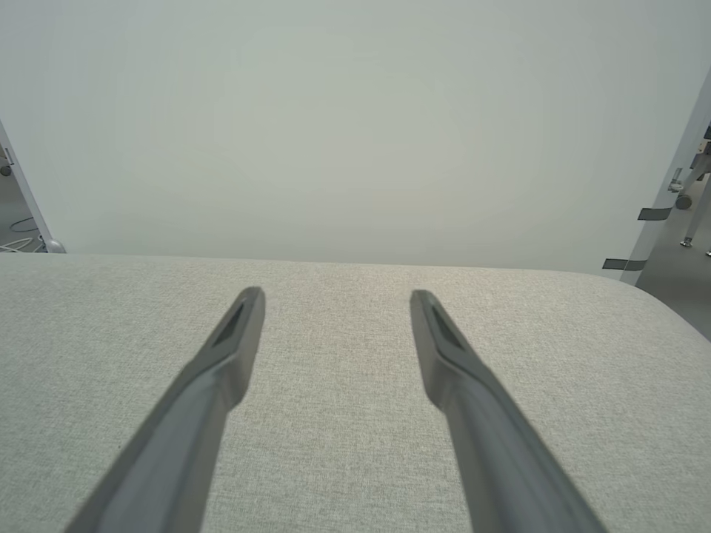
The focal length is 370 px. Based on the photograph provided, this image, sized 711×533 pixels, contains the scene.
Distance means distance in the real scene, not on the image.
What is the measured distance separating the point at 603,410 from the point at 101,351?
0.42m

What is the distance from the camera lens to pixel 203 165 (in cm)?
63.7

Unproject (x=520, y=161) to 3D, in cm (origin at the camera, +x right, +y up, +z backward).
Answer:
(25.3, 16.2, -57.8)

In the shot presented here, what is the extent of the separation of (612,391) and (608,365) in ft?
0.11

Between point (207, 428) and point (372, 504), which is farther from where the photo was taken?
point (372, 504)

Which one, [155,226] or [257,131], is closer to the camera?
[257,131]

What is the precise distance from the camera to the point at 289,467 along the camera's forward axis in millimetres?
230

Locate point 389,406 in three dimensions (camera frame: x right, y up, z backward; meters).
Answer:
(0.025, -0.105, -0.274)

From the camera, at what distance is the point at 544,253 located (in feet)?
2.15

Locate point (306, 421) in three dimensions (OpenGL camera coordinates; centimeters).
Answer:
(-3.6, -11.2, -25.9)

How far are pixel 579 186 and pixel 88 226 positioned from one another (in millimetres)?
950

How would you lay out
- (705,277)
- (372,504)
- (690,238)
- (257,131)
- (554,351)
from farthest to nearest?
(690,238), (705,277), (257,131), (554,351), (372,504)

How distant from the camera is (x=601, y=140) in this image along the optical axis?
54.9 centimetres

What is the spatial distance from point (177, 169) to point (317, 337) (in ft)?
1.63

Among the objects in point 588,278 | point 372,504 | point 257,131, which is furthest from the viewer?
point 257,131

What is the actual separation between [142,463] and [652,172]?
71.9 centimetres

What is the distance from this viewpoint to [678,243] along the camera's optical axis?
138.8 cm

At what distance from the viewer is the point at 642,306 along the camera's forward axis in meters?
0.43

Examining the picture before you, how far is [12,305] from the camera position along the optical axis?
1.188 ft

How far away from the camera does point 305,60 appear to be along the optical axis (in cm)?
53.2

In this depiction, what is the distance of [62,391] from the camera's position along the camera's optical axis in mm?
267

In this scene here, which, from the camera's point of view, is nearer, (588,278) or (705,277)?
(588,278)

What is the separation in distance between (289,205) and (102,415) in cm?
47.3
